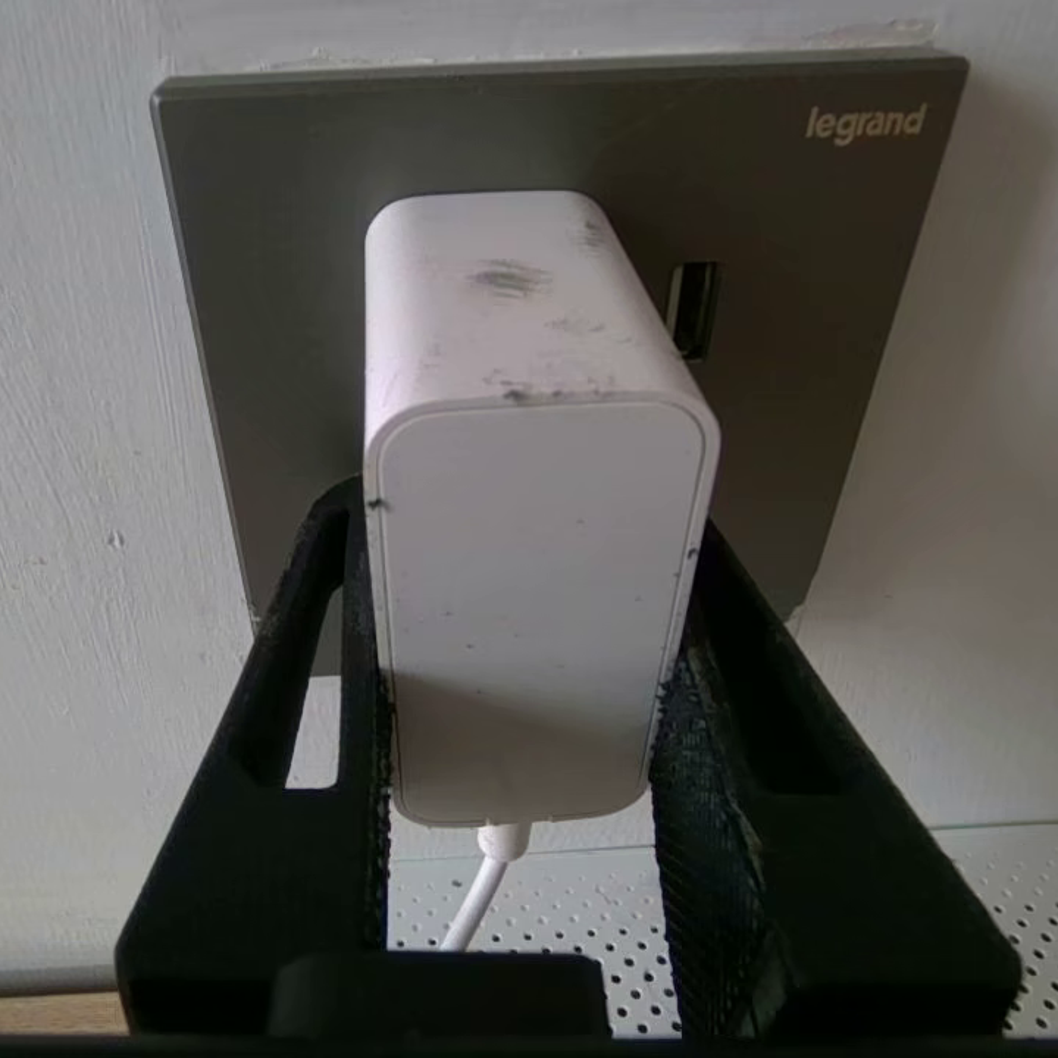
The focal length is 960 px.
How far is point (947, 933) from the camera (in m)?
0.07
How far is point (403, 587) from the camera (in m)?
0.09
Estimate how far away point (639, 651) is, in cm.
9.8
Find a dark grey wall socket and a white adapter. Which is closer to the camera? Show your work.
Dark grey wall socket: pixel (753, 159), depth ≈ 11.0 cm
White adapter: pixel (537, 413), depth ≈ 8.1 cm
Compare the depths: 8.1 < 11.0
Answer: white adapter
